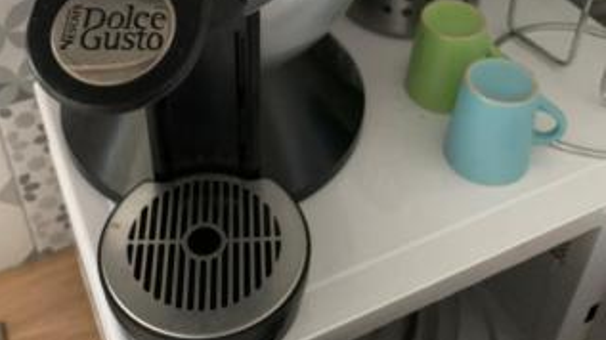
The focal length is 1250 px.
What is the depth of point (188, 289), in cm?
71.1
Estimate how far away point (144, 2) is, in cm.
59.0
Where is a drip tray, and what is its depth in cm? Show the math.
Location: (205, 266)
Opposite edges: (108, 293), (308, 239)
Size in pixels = √((308 − 108)² + (293 − 239)²) = 207 px
True size ≈ 12.0 cm
Distance = focal length × true size ÷ size in pixels = 1250 × 12.0 ÷ 207 = 72.5 cm
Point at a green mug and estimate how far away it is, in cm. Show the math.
Location: (446, 52)
Opposite edges: (423, 107), (467, 2)
Size in pixels = √((467 − 423)² + (107 − 2)²) = 114 px
True size ≈ 7.7 cm
Distance = focal length × true size ÷ size in pixels = 1250 × 7.7 ÷ 114 = 84.4 cm
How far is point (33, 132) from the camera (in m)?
1.007
